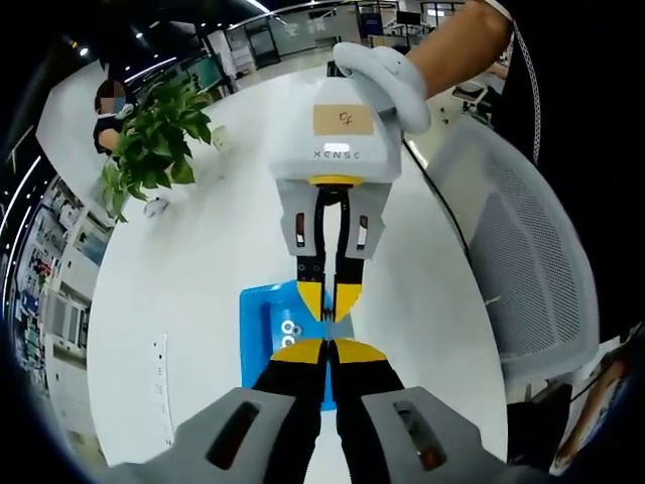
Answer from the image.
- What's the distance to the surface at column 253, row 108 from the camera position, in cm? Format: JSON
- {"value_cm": 83.3}
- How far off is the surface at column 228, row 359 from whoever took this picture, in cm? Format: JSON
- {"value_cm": 27.5}
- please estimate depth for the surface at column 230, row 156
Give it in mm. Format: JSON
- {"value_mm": 594}
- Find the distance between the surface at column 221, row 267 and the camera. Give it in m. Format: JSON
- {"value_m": 0.371}
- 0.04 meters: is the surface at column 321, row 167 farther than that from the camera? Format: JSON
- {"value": true}
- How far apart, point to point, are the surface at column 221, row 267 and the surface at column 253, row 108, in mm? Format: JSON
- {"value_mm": 848}
